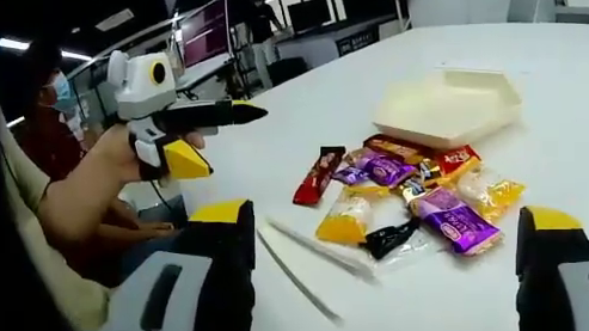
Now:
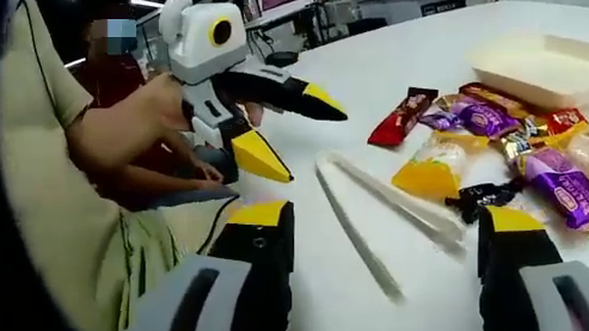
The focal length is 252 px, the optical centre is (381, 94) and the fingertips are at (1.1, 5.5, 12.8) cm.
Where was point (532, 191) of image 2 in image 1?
[427, 227]
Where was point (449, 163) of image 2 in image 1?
[355, 215]
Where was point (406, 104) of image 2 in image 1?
[319, 164]
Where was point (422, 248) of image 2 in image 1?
[348, 282]
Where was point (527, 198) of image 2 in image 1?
[424, 233]
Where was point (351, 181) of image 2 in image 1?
[286, 237]
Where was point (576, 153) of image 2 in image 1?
[465, 189]
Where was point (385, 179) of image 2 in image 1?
[310, 234]
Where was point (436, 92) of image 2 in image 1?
[344, 149]
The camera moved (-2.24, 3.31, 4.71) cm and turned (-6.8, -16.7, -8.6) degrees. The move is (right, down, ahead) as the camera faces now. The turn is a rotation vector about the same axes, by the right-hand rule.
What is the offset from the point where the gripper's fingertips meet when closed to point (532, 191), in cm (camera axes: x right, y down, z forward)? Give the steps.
Same point in image 1: (427, 227)
Lens distortion: too large to triangulate
Depth ~ 13.8 cm
Right of the camera ~ 10.1 cm
Down from the camera ~ 6.5 cm
Offset = (right, down, depth) - fingertips = (10.1, 6.5, 13.8) - (1.1, 5.5, 12.8) = (9.0, 1.0, 1.0) cm
Between the fingers? no
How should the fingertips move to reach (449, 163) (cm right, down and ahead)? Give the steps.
Same point in image 1: (355, 215)
Lens distortion: too large to triangulate
Depth ~ 16.0 cm
Right of the camera ~ 4.6 cm
Down from the camera ~ 4.6 cm
Offset = (right, down, depth) - fingertips = (4.6, 4.6, 16.0) - (1.1, 5.5, 12.8) = (3.5, -0.9, 3.2) cm
Between the fingers? no
